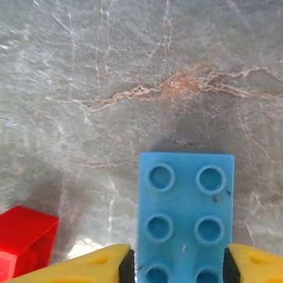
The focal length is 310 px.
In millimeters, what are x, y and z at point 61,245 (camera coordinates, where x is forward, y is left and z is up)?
(135, 34, -44)

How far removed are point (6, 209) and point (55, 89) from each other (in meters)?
0.056

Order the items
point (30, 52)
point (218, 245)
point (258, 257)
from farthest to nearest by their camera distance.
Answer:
point (30, 52) → point (218, 245) → point (258, 257)

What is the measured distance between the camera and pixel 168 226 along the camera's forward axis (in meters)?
0.105

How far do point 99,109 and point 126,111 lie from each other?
11 mm

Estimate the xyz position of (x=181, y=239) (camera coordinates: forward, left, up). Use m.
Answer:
(0.106, -0.014, -0.034)

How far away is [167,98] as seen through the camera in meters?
0.117

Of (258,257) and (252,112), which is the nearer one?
(258,257)

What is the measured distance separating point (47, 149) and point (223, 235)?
0.077 meters

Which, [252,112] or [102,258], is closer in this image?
[102,258]

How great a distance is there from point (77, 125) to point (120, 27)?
0.042 m

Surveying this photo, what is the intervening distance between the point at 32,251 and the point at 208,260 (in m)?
0.063

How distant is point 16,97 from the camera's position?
0.423 ft

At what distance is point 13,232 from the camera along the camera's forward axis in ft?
0.374

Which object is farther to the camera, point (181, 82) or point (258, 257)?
point (181, 82)

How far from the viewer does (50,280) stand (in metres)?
0.072

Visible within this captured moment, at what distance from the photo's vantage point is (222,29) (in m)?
0.110

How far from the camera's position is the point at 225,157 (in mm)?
106

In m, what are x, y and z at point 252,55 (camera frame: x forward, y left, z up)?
(0.109, -0.041, 0.032)

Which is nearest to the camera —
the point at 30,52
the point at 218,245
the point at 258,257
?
the point at 258,257

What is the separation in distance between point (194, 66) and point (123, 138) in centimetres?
3.9

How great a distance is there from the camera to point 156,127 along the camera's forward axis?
0.120 metres

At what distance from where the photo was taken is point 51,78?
0.125m
